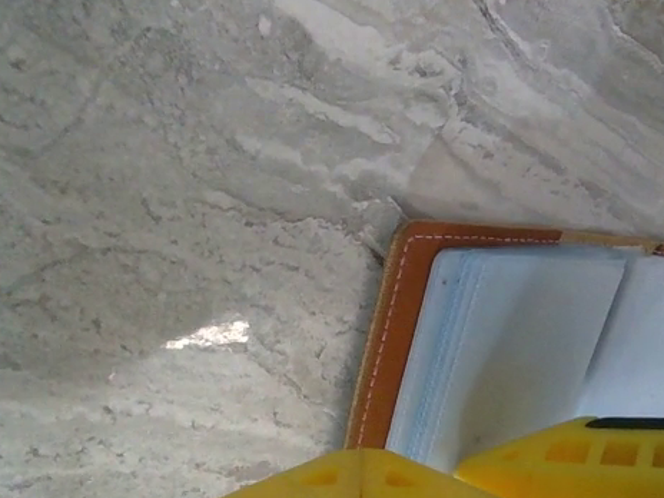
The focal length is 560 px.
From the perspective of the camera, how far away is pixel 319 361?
0.126 metres

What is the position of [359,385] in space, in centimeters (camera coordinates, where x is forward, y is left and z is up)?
(12.7, -0.6, -3.1)

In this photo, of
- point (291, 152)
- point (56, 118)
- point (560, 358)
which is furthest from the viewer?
point (560, 358)

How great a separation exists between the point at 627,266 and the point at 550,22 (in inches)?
2.90

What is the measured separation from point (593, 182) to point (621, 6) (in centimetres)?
4.4

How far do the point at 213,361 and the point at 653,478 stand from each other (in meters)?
0.096

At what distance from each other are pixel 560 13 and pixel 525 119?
0.024m

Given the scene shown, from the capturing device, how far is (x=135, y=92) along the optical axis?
90 mm

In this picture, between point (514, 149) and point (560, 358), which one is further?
point (560, 358)

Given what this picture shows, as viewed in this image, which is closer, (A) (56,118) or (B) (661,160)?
(A) (56,118)

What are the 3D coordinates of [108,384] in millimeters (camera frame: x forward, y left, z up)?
(104, 41, -25)

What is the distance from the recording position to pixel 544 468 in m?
0.129

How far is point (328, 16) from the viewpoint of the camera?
0.101 meters

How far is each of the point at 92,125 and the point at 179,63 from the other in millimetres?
17

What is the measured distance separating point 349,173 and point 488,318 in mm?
50

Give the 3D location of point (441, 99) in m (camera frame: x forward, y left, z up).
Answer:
(0.118, -0.023, 0.031)

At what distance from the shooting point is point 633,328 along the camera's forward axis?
0.171 metres

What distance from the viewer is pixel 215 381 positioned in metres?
0.115

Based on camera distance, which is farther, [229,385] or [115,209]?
[229,385]

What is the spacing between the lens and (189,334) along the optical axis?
109 millimetres

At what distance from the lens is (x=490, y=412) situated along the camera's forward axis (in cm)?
14.5

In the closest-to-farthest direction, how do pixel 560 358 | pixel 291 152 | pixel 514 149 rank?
pixel 291 152 < pixel 514 149 < pixel 560 358

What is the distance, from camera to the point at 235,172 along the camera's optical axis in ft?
0.335
